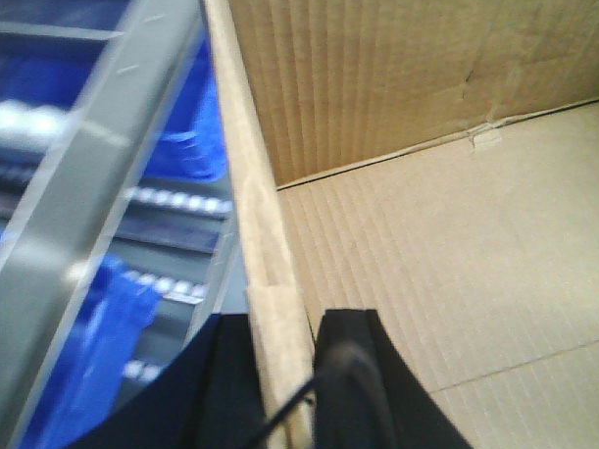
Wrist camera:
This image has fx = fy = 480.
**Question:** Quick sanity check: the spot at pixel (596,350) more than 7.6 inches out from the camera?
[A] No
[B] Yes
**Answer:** [B]

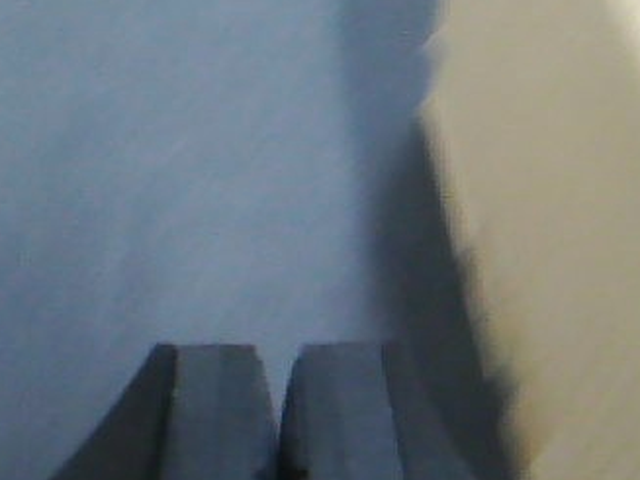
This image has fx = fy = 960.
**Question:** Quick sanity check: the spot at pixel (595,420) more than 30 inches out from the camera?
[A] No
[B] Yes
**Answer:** [A]

